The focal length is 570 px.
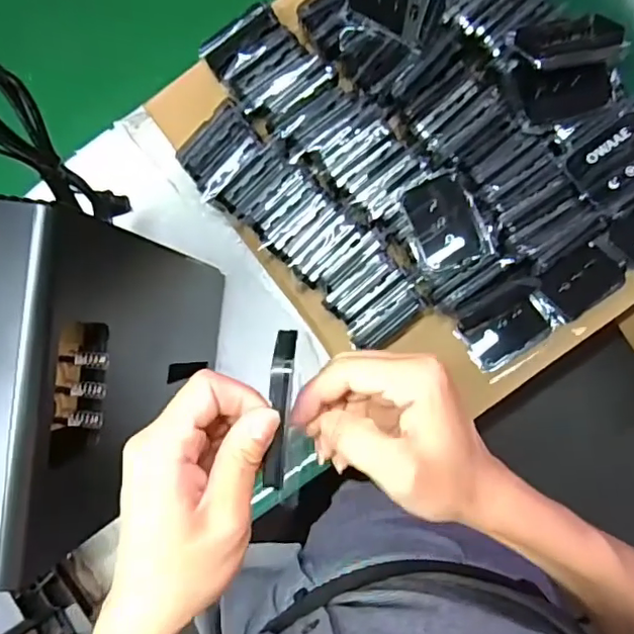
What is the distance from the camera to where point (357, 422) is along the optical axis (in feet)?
0.97

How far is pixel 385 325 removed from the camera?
56.8 centimetres

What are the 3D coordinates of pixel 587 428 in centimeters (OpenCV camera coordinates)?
(74.5, 30.6, 150.7)

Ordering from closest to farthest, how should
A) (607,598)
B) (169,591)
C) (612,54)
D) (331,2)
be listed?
(169,591) → (607,598) → (612,54) → (331,2)

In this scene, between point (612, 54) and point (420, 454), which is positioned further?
point (612, 54)

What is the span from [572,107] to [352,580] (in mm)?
467

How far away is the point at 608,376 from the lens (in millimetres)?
1445

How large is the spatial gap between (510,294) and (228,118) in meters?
0.33

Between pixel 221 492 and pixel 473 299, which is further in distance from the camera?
pixel 473 299

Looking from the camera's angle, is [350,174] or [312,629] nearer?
[312,629]

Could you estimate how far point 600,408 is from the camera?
148.3 cm

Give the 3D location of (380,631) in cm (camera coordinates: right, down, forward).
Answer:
(3.3, 16.0, 27.8)

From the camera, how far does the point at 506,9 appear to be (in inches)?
21.86

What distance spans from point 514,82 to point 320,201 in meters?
0.21

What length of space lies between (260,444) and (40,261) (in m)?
0.15

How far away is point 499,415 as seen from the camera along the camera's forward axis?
1600mm

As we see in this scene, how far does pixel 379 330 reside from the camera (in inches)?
22.39

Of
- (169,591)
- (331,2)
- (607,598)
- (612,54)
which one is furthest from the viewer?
(331,2)

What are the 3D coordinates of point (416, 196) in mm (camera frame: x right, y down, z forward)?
(97, -116, 555)

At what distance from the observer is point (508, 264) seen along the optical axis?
0.54m

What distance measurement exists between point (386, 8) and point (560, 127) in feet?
0.66

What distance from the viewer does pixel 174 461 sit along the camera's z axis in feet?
0.88

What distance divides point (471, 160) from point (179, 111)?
32.3 centimetres
